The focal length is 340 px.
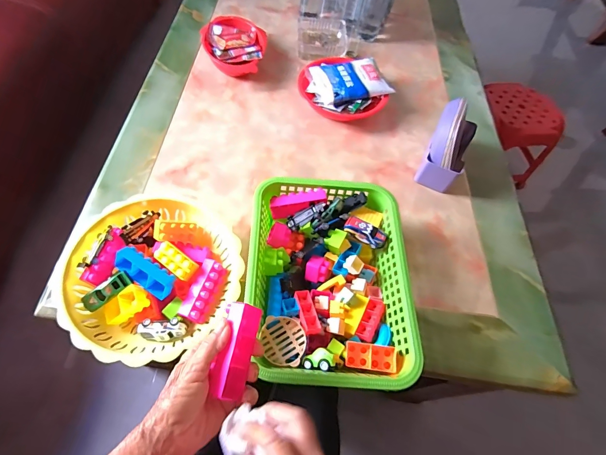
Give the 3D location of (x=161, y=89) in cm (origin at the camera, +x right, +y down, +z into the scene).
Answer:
(-31.7, -30.5, 72.6)

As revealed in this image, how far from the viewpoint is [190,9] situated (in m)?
0.896

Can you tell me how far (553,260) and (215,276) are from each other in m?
1.776

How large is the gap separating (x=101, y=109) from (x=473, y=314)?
1.226 metres

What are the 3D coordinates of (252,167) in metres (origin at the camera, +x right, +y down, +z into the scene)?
(-0.100, -0.116, 0.653)

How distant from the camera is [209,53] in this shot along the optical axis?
760mm

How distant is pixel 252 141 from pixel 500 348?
1.785 ft

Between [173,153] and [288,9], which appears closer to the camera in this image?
[173,153]

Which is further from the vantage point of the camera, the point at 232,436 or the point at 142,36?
the point at 142,36

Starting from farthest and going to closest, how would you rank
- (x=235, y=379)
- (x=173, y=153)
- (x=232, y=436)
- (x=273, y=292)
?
(x=173, y=153) → (x=273, y=292) → (x=235, y=379) → (x=232, y=436)

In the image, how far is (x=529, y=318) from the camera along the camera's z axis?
22.80 inches

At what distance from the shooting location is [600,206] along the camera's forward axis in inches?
62.76

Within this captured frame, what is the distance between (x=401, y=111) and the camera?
2.604 feet

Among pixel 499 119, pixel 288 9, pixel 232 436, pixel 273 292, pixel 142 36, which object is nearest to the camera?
pixel 232 436

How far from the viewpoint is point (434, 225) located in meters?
0.630

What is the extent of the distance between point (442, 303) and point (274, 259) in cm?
27.6

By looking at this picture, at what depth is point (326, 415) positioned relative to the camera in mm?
514

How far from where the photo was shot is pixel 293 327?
466 mm

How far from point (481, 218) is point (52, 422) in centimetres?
149.7

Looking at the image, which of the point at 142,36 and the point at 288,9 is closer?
the point at 288,9

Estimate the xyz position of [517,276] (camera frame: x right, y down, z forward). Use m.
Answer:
(0.342, 0.079, 0.600)

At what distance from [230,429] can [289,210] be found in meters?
0.326

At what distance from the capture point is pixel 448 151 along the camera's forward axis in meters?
0.602
